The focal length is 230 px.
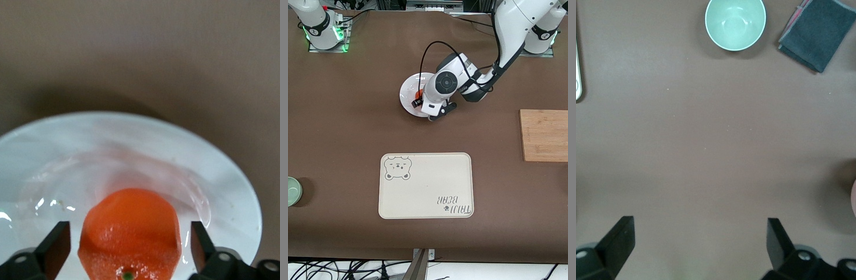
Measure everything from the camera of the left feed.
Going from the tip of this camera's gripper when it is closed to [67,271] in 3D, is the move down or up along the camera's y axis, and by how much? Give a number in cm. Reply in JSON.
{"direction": "down", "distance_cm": 5.9}

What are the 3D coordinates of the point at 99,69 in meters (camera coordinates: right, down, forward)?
(-0.025, -0.044, 0.142)

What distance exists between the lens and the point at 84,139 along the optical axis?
143 mm

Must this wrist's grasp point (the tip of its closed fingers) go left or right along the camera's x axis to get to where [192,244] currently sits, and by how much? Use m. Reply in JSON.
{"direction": "right", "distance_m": 0.040}

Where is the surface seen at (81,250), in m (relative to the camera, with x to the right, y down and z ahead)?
(-0.036, 0.069, 0.141)

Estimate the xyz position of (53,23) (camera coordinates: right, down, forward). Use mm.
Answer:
(-49, -67, 130)

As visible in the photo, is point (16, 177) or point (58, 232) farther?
point (16, 177)

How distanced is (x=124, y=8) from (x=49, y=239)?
0.14m

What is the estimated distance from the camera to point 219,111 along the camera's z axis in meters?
0.15

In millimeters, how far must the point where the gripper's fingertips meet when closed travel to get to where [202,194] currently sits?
59

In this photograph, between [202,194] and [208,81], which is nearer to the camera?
[208,81]

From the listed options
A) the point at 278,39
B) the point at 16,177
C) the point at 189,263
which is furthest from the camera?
the point at 189,263

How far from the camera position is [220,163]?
146mm

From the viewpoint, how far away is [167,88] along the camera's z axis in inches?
5.77

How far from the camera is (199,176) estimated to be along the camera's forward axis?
0.16m

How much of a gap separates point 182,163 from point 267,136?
0.07 metres

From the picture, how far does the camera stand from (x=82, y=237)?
0.472 ft

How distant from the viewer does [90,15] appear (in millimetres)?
128

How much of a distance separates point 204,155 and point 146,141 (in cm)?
3.9

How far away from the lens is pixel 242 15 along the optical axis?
126mm

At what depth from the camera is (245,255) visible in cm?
18.3

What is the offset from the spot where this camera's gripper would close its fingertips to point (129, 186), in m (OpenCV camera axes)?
(-0.001, -0.029, 0.007)

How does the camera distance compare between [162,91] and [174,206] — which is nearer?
[162,91]

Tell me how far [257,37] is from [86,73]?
0.10m

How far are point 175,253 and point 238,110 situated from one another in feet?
0.34

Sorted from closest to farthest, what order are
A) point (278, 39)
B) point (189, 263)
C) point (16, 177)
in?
point (278, 39) < point (16, 177) < point (189, 263)

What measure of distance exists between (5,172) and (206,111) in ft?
0.47
